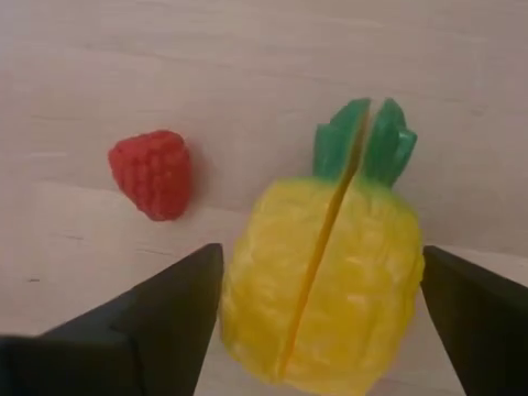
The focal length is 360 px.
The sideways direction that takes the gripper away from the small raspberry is right.
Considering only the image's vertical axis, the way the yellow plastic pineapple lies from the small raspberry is down.
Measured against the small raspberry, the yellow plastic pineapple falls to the right in the image.
